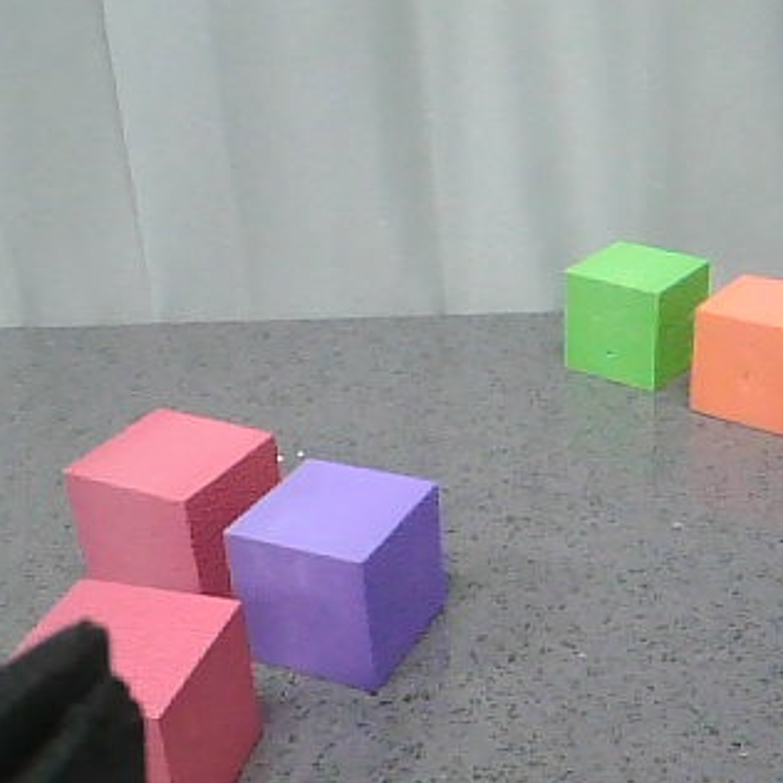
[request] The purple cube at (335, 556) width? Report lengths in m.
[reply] About 0.090 m
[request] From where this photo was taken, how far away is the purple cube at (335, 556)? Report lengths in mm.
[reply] About 437 mm
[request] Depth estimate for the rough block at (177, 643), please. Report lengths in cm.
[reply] About 39.4 cm
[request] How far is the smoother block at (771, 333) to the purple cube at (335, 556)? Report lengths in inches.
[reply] About 10.8 in
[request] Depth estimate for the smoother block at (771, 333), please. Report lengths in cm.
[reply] About 61.0 cm
